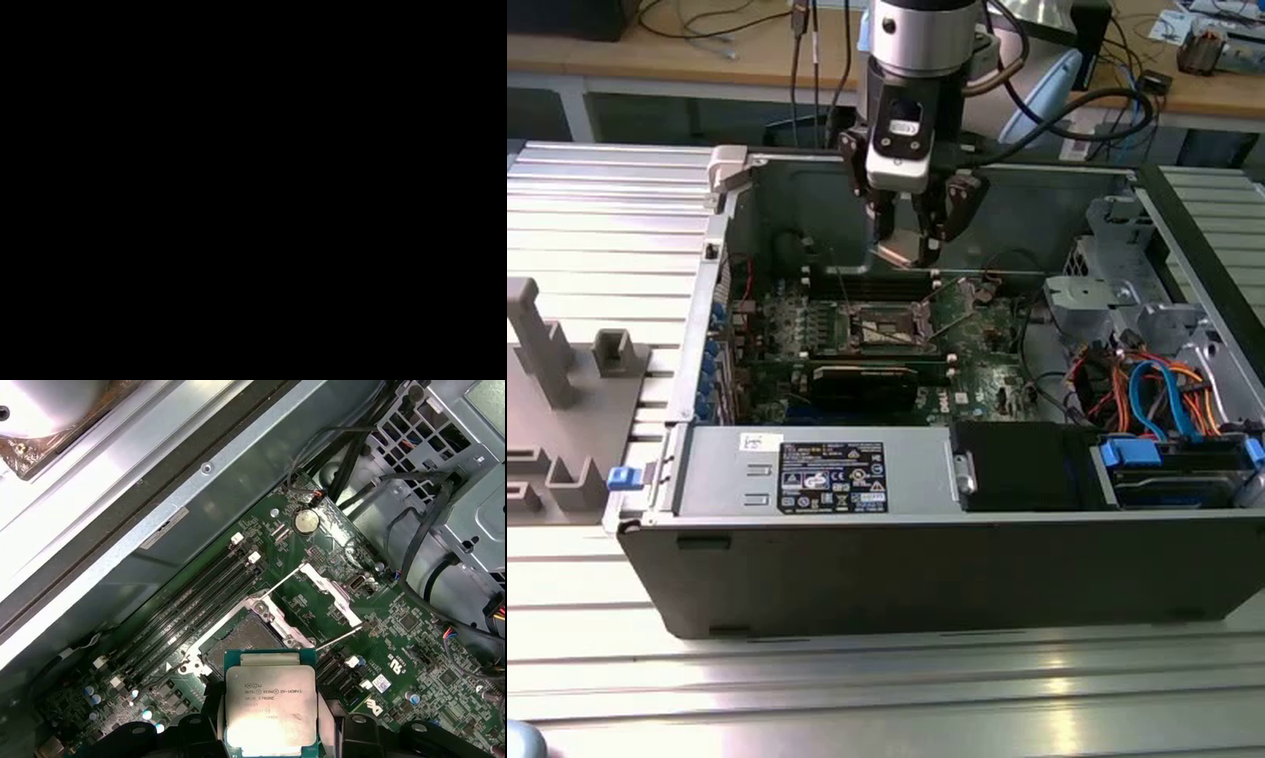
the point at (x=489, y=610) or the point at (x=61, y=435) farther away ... point at (x=61, y=435)
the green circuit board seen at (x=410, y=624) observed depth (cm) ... 26.6
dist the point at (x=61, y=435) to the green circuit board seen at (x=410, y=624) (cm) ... 35.3
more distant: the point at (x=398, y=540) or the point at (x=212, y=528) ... point at (x=398, y=540)
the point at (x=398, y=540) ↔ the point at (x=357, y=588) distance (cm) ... 6.4
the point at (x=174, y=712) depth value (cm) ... 25.8
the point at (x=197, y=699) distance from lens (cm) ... 26.1
